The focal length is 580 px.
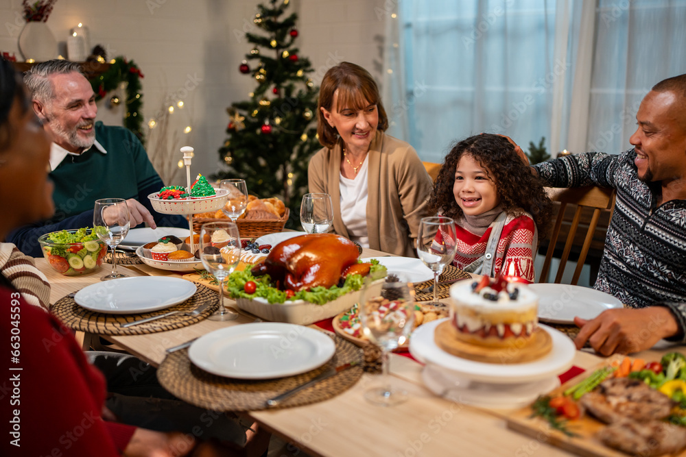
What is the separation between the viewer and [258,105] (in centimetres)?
434

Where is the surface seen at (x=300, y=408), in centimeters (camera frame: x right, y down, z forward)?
(-7, 31, 99)

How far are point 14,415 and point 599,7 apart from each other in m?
3.73

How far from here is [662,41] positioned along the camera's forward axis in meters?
3.28

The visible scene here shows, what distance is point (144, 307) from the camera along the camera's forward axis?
1.41 metres

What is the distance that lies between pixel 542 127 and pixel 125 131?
2.67m

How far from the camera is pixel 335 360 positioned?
3.77 ft

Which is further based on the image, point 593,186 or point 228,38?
point 228,38

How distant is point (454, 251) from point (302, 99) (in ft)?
10.3

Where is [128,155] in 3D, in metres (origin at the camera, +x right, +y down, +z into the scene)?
(-0.99, -0.34, 2.67)

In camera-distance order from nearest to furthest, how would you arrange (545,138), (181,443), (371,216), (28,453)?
(28,453)
(181,443)
(371,216)
(545,138)

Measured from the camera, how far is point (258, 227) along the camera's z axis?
7.35 ft

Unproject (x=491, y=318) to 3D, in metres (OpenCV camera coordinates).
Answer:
(0.25, 0.15, 0.97)

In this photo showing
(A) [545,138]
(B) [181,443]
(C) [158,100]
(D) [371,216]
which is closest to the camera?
(B) [181,443]

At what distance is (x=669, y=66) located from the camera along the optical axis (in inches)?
129

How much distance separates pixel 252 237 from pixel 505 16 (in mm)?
2709

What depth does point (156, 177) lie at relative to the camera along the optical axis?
9.20 ft

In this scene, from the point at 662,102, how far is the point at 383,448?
134 centimetres

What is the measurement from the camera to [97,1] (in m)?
4.12

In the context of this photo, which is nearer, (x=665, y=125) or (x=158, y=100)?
(x=665, y=125)

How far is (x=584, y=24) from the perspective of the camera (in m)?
3.53

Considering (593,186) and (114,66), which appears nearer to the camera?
(593,186)

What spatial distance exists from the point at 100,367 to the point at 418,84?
354 centimetres
